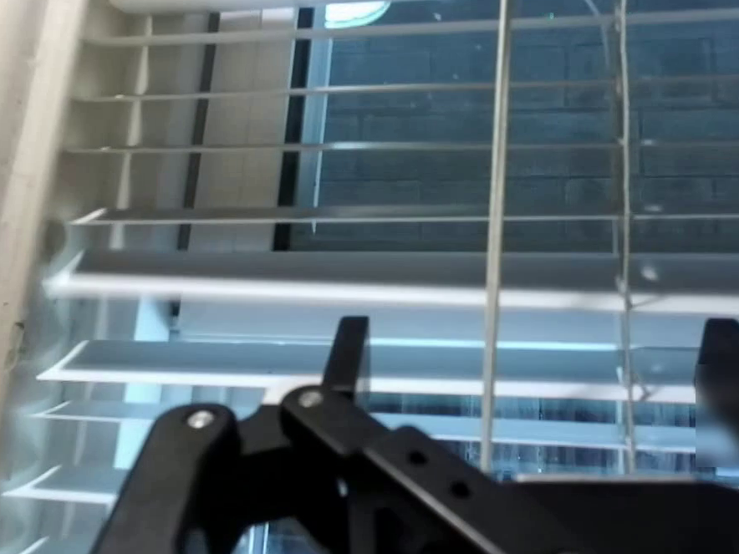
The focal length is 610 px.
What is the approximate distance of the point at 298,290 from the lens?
230 mm

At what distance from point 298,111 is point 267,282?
0.076 m

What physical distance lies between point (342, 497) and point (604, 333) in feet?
0.446

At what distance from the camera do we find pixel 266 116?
255 millimetres

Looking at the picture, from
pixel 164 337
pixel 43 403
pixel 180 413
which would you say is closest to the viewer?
pixel 180 413

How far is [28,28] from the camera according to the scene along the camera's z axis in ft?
0.717

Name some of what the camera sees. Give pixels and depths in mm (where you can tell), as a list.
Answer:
- cord (494, 249)
- blinds (294, 287): 231 mm

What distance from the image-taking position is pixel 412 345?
0.732 ft

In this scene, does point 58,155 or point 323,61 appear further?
point 323,61

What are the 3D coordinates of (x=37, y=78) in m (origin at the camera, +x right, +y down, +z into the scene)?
(-0.112, -0.067, 0.216)

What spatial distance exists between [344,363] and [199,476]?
44 mm

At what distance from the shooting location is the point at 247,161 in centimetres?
25.1

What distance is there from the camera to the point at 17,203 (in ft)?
0.679

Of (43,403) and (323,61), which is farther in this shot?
(323,61)

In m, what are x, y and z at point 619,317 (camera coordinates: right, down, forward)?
(0.085, 0.014, 0.203)

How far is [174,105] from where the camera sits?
24.8 cm

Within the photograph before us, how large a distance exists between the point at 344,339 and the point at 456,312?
86 mm

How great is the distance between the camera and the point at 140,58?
0.788 feet
